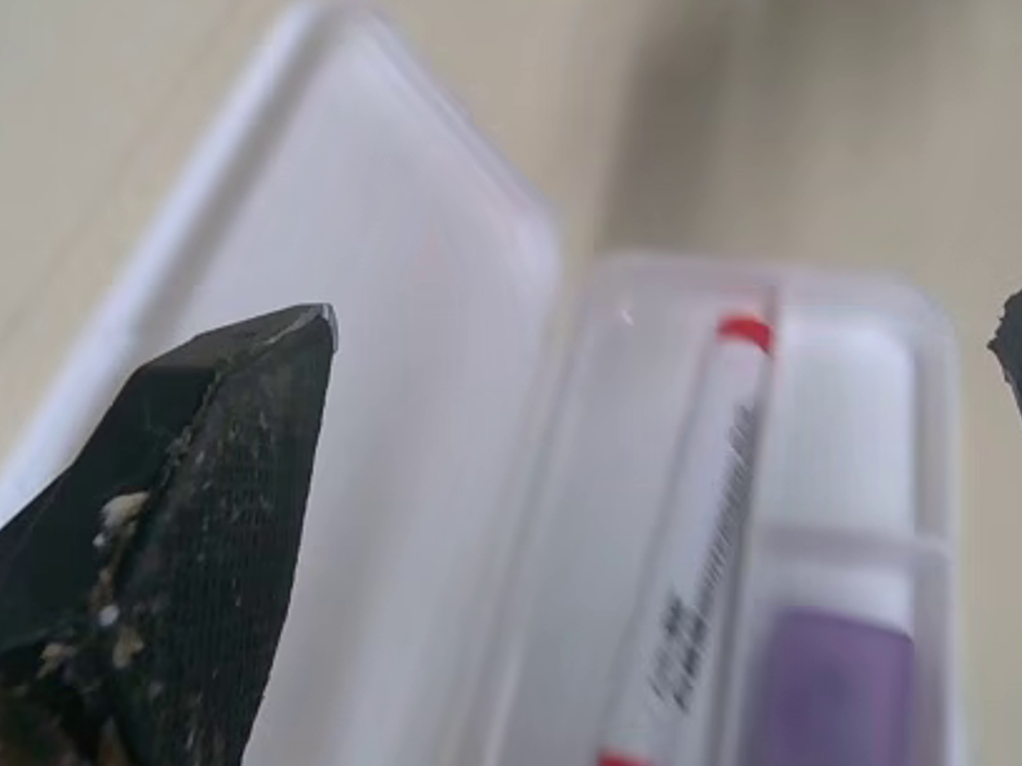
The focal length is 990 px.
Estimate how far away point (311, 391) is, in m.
0.097
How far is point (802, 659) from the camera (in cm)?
19.2
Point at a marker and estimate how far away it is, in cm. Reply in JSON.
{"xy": [690, 559], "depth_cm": 20.7}
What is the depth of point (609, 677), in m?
0.194
